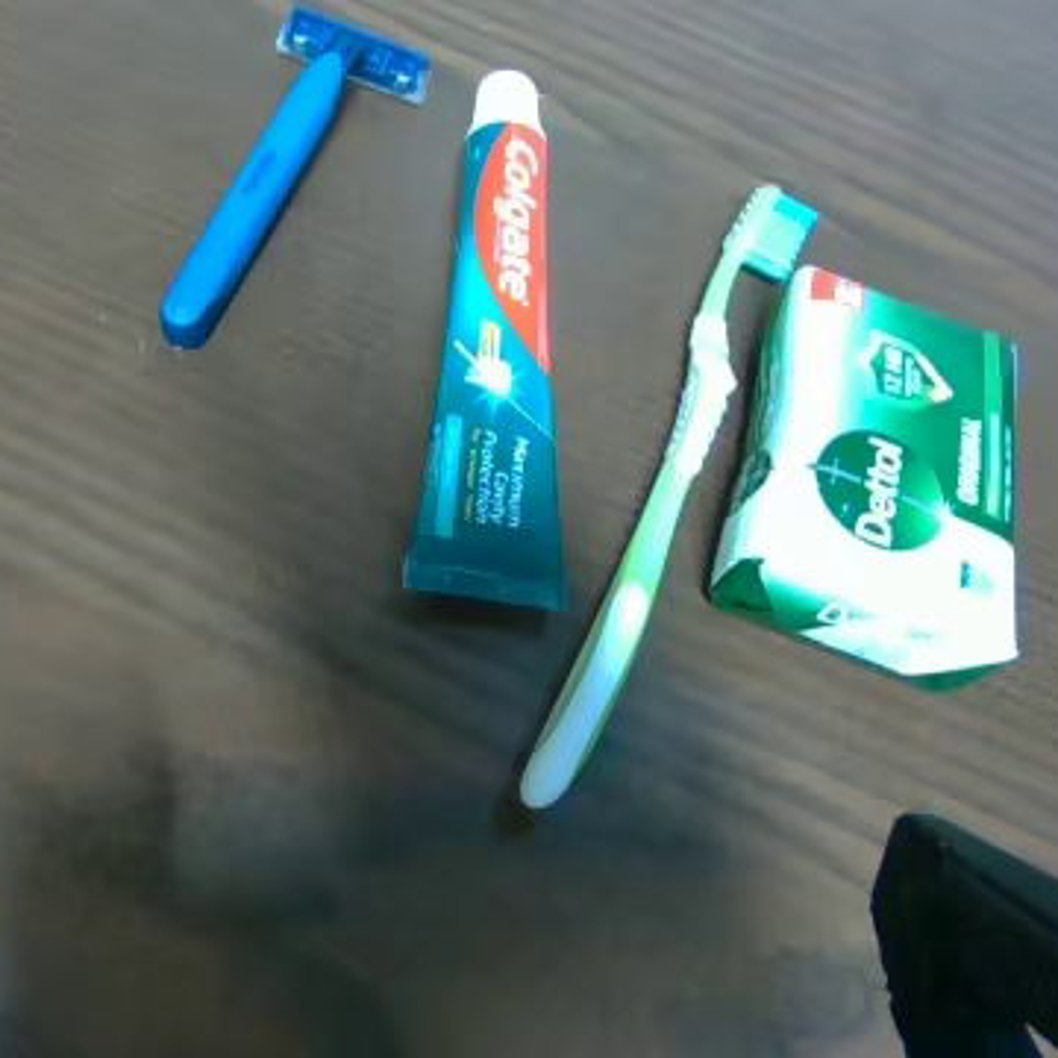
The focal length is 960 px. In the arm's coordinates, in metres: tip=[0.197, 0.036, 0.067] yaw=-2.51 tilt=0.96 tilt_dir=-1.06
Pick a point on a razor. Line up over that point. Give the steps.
Razor: pixel (263, 192)
Spot straight below the gripper: (313, 942)
Gap right in the image ≈ -0.022 m
Gap up in the image ≈ 0.163 m
Image right, in the arm's axes = (cos(yaw), sin(yaw)) = (cos(-2.51), sin(-2.51)) = (-0.807, -0.590)
Image up, in the arm's axes = (-sin(yaw), cos(yaw)) = (0.590, -0.807)
Move = gap right × image right + gap up × image up = -0.022 × (-0.807, -0.590) + 0.163 × (0.590, -0.807) = (0.114, -0.119) m
Target = tip + move = (0.197, 0.036) + (0.114, -0.119) = (0.311, -0.083) m
Distance to move = √(0.114² + (-0.119)²) = 0.165 m
Already lined up (within 0.02 m)? 0.165 ≥ 0.02, so no
